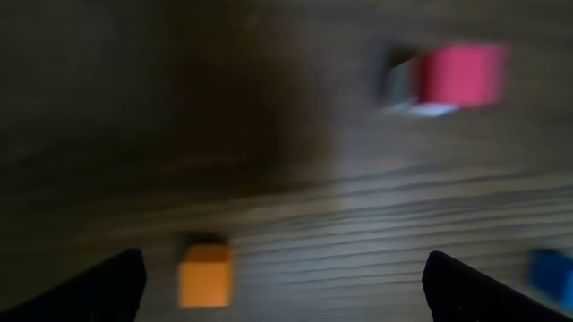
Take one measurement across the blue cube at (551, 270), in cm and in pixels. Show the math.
True span ≈ 3.5 cm
Edge pixels: (551, 249), (551, 299)
Apparent span = 299 - 249 = 50 px
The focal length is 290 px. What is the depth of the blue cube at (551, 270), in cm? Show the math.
Depth = focal length · true span / apparent span = 290 · 3.5 / 50 = 20.3 cm
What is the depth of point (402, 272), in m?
0.195
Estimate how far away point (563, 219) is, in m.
0.201
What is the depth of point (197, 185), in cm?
17.8
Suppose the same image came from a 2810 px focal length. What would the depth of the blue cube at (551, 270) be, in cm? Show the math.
Depth = focal length · true span / apparent span = 2810 · 3.5 / 50 = 196.7 cm
